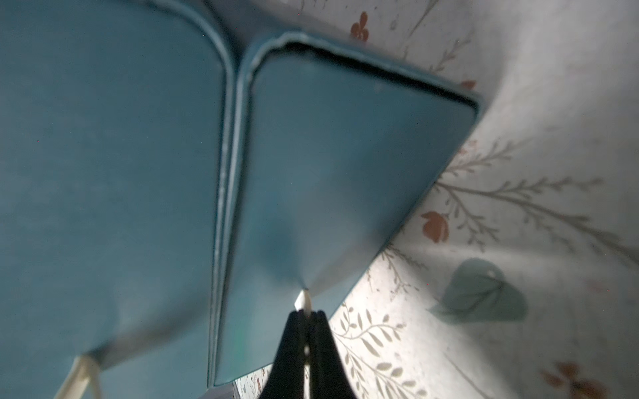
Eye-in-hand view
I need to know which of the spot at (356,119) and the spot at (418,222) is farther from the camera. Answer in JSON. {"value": "spot at (418,222)"}
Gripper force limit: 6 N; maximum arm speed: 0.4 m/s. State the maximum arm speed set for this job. 0.4 m/s
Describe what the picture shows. A close-up of two flat blue-grey panels with rounded corners, lying side by side on a white fabric printed with leaves and flowers, with a dark pointed gripper part at the bottom edge.
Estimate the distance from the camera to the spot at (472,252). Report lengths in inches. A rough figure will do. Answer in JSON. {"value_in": 3}
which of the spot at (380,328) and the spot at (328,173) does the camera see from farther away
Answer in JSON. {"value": "spot at (380,328)"}
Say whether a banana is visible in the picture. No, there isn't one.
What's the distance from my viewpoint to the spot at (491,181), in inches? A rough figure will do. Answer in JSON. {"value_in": 3}
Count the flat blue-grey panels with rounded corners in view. There are two flat blue-grey panels.
